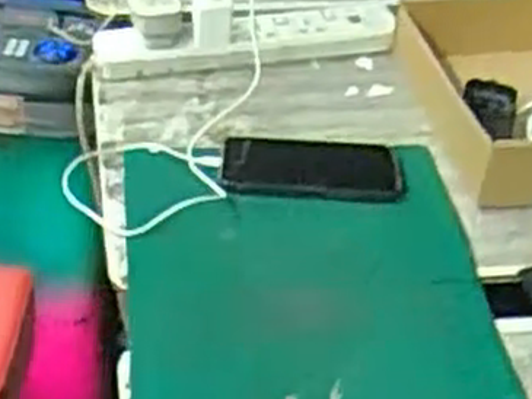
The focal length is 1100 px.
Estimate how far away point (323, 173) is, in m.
1.041
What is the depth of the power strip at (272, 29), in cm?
121.2
